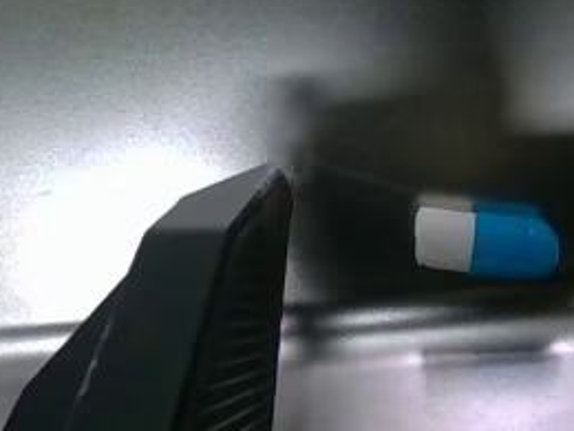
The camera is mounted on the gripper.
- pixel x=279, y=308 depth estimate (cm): 10.3
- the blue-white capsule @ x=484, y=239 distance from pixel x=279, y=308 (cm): 2.6
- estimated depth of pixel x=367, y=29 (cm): 10.6
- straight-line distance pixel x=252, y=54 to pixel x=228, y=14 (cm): 0.6
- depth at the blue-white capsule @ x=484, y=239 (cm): 10.4
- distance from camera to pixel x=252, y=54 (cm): 10.9
